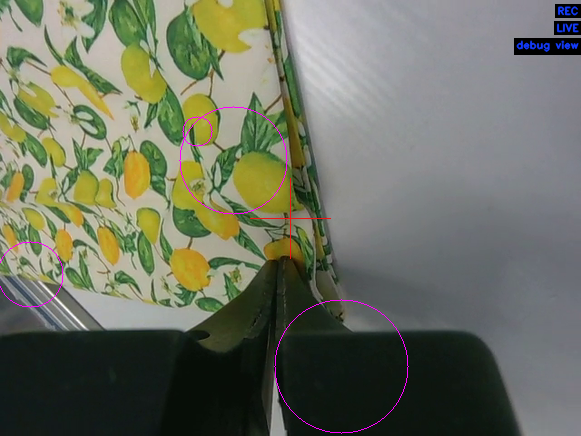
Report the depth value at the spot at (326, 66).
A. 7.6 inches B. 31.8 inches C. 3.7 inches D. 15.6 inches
C
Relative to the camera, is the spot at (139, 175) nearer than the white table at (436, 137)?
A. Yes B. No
B
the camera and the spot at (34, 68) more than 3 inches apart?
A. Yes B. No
A
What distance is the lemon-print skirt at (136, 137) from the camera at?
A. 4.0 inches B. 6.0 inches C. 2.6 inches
B
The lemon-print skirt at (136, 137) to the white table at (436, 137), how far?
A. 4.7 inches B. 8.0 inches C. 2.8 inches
A
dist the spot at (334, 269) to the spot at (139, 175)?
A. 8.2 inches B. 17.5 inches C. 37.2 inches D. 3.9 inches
D
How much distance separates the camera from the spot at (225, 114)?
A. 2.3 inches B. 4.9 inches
B
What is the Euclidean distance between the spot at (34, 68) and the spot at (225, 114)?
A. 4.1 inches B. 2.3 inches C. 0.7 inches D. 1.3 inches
A
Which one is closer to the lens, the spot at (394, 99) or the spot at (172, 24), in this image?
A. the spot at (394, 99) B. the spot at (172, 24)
A
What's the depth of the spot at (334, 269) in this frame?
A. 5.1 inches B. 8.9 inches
A
